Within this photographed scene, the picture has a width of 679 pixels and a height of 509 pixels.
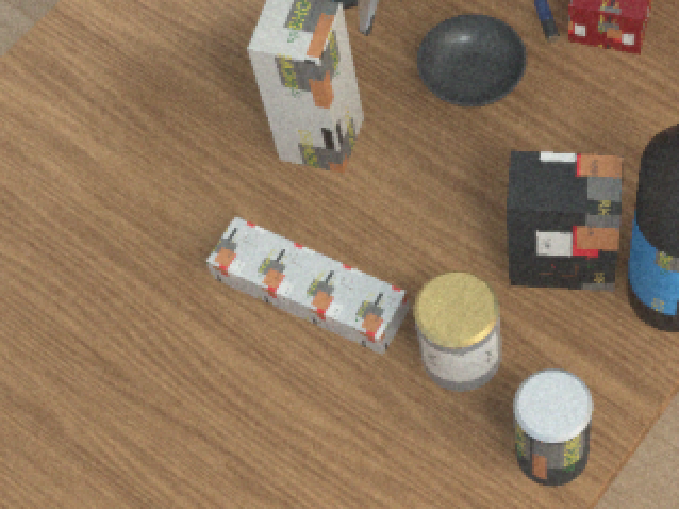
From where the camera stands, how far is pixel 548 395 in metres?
1.30

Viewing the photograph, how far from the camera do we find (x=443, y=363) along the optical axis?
54.48 inches

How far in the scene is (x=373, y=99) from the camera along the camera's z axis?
1595 millimetres

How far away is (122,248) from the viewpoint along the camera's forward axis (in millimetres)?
1550

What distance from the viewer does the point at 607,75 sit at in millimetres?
1577

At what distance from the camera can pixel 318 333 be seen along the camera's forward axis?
1.49m

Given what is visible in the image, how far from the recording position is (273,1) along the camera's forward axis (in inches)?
55.87

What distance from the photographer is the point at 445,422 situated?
1.43m

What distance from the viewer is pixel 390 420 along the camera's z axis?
56.59 inches
